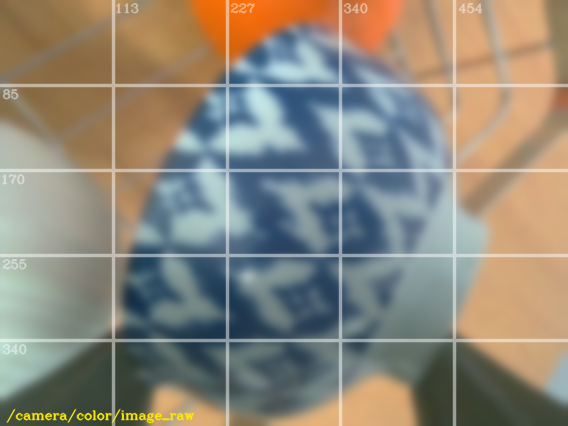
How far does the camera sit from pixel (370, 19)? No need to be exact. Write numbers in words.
One hundred fifty-five millimetres.
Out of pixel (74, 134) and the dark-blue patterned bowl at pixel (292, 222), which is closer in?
The dark-blue patterned bowl at pixel (292, 222).
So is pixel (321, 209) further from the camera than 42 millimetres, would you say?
Yes.
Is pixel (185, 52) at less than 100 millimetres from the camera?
No.
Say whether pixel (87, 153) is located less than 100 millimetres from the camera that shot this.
No.
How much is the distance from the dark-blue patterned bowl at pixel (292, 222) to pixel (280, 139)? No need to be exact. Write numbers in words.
Fifteen millimetres.
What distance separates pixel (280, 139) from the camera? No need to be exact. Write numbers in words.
Sixty-one millimetres.
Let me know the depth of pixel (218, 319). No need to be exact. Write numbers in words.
Sixty-two millimetres.
